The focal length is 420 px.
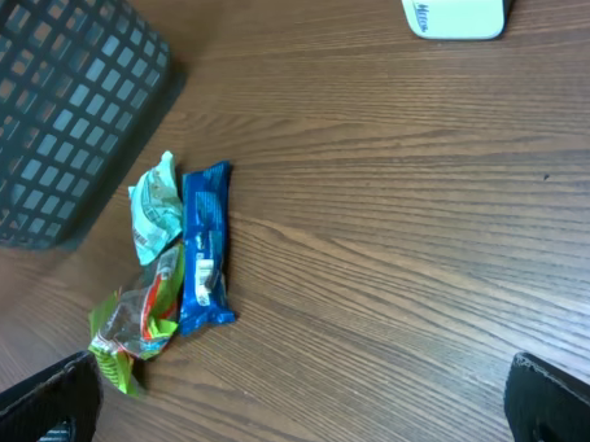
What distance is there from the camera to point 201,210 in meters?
0.456

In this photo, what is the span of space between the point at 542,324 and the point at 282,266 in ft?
0.745

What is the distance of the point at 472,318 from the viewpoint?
12.13 inches

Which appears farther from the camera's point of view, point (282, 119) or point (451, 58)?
point (282, 119)

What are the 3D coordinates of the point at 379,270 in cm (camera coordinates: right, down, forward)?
(7.2, 4.2, 36.0)

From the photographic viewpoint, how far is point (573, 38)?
33.4cm

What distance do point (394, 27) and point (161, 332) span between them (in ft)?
1.292

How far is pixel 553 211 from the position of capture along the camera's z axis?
30.2 centimetres

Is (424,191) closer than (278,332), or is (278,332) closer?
(424,191)

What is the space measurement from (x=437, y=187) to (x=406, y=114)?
0.084 m

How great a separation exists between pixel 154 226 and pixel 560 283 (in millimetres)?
398

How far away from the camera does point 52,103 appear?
0.522 metres

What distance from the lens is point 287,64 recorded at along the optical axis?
0.512m

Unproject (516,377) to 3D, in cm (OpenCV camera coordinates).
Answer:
(4.8, 3.4, 9.0)

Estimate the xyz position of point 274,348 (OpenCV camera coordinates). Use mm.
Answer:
(-19, 118, 391)

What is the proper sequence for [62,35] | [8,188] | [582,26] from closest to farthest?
1. [582,26]
2. [62,35]
3. [8,188]

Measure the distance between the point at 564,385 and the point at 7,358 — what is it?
2.505 ft

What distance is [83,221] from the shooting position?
24.97 inches

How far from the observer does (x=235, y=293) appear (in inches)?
17.21

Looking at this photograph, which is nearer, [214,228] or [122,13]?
[214,228]

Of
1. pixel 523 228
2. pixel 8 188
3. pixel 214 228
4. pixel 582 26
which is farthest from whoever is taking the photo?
pixel 8 188

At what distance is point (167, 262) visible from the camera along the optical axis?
1.538 ft

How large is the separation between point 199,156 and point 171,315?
0.210m
